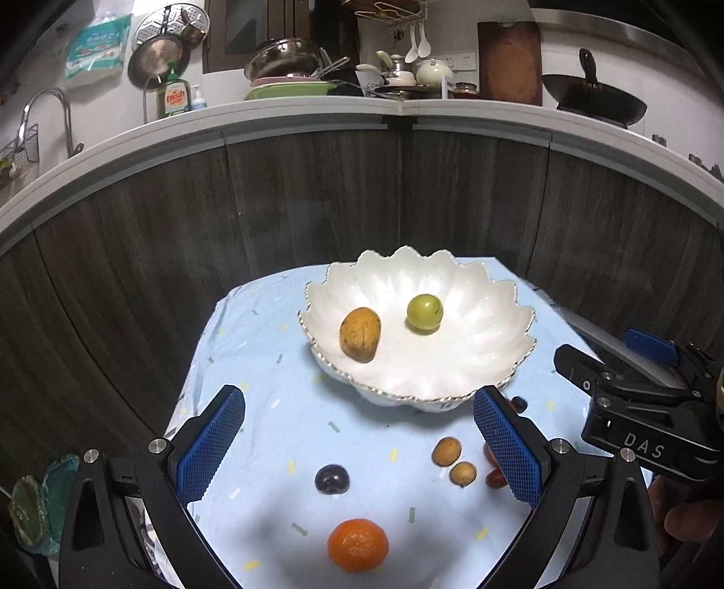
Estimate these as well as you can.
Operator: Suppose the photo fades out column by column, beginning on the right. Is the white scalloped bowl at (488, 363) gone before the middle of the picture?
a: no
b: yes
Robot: b
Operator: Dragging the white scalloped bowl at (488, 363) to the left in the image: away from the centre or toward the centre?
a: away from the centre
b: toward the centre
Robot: b
